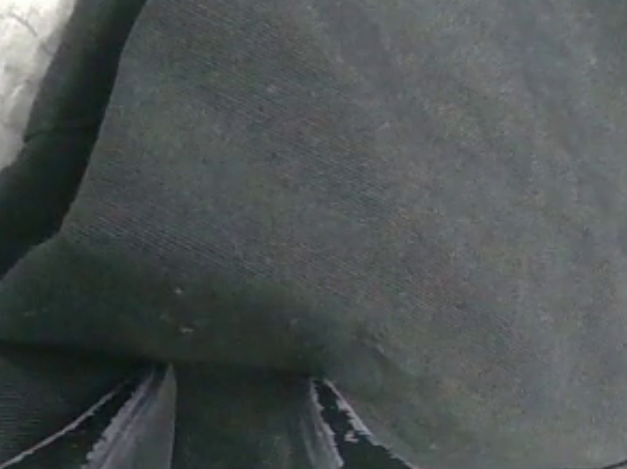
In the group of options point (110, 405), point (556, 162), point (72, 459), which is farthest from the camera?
point (556, 162)

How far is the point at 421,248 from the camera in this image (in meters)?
0.17

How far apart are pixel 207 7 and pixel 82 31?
2.1 cm

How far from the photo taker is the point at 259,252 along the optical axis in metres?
0.15

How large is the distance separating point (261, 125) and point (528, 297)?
0.09 m

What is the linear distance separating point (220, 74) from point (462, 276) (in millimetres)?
73

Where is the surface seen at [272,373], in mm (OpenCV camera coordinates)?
(-8, 27, 163)

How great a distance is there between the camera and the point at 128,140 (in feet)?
0.44

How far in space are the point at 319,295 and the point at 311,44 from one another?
4.6 centimetres

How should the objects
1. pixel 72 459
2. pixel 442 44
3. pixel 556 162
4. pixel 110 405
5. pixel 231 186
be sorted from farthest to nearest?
1. pixel 556 162
2. pixel 442 44
3. pixel 231 186
4. pixel 110 405
5. pixel 72 459

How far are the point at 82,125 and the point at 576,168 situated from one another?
123 mm

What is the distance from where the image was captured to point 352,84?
15.8cm

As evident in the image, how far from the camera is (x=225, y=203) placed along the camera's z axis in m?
0.14

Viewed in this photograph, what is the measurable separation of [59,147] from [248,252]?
0.04 m

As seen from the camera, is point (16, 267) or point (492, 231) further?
point (492, 231)

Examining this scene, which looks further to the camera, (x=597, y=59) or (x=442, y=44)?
(x=597, y=59)

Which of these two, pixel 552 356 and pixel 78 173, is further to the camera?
pixel 552 356

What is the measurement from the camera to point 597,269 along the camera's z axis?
0.707 ft

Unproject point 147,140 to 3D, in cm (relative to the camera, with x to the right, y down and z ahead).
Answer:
(-2.7, -1.5, 13.7)

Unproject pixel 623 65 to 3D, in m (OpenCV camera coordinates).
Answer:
(0.076, -0.041, 0.213)

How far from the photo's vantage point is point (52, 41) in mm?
128

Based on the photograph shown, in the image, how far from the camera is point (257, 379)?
0.16 metres

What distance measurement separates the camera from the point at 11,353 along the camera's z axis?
0.13 m
